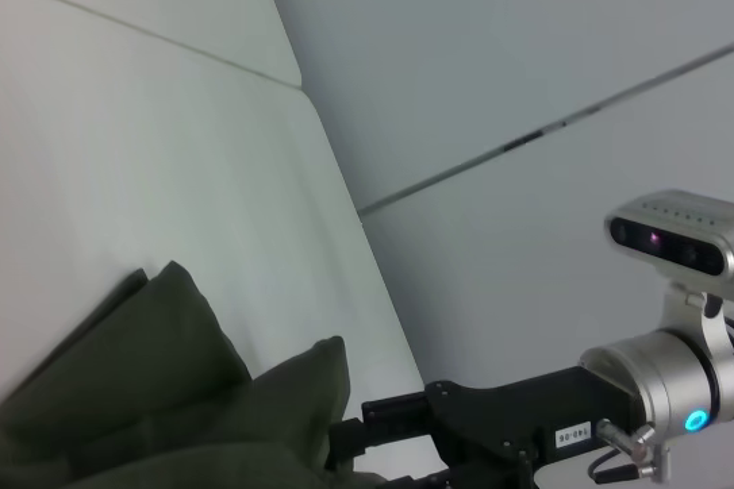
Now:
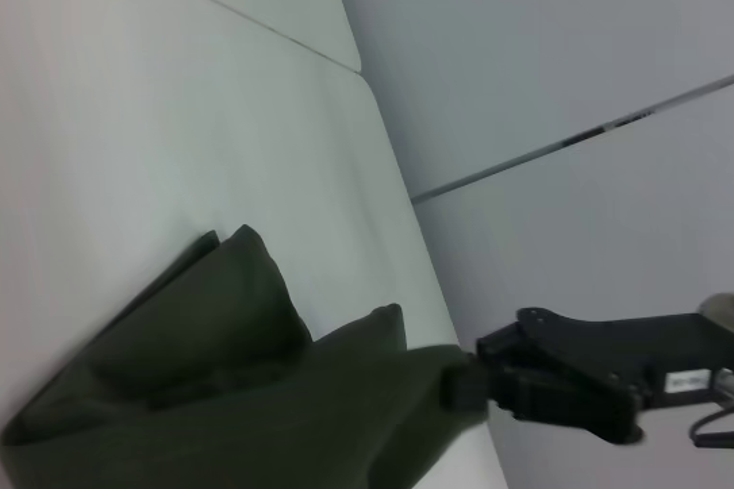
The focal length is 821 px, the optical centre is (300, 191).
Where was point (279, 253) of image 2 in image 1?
[216, 283]
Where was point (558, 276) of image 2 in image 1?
[508, 279]
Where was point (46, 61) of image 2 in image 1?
out of view
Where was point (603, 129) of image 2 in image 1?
[542, 131]
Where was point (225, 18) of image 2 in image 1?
[152, 46]
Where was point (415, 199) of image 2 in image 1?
[364, 210]
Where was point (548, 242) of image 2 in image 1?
[496, 246]
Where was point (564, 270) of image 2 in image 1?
[513, 274]
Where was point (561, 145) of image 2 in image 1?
[503, 150]
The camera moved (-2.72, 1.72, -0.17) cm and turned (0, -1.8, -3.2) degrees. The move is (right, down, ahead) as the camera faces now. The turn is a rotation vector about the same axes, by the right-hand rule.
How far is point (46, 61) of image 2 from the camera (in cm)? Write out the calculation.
Same point in image 1: out of view, so can't triangulate
Depth ≈ 40.2 cm
